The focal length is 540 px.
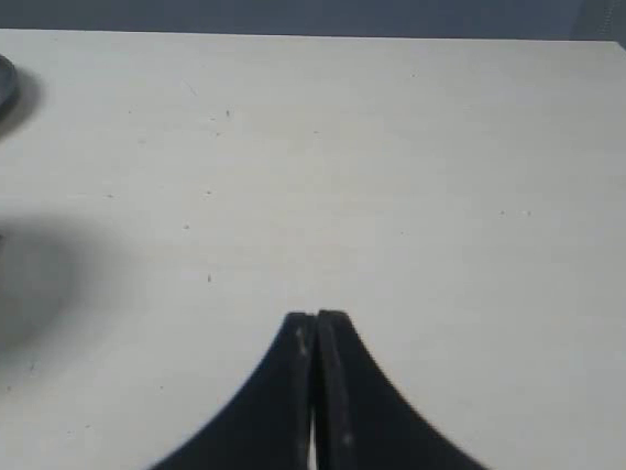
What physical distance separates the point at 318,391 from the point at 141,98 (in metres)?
0.472

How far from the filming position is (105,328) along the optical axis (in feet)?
1.046

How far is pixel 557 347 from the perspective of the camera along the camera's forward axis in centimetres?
31.7

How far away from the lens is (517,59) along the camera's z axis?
0.588 meters

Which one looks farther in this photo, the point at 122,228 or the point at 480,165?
the point at 480,165

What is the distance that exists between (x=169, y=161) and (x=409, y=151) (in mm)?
200

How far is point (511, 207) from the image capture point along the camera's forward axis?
40.7cm

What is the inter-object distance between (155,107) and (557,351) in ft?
1.271

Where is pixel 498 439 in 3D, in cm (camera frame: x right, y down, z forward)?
(9.2, 10.1, 27.6)

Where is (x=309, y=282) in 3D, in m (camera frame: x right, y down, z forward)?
(-0.002, 0.030, 0.347)

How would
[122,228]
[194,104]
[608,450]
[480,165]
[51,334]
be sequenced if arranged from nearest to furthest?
[608,450] < [51,334] < [122,228] < [480,165] < [194,104]

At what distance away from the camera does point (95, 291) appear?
339 millimetres

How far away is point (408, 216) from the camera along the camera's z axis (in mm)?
397

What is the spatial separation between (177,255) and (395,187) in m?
0.173

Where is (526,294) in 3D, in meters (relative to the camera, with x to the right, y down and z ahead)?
(0.135, 0.037, 0.345)

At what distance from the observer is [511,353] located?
0.313 meters

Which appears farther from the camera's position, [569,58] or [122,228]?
[569,58]

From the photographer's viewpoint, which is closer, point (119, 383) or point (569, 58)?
point (119, 383)

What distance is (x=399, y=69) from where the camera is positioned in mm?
567

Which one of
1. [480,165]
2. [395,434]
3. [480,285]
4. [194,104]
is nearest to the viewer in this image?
[395,434]

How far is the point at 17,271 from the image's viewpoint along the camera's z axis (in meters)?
0.349

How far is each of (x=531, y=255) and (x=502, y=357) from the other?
0.297 ft

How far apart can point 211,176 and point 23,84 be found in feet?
0.803
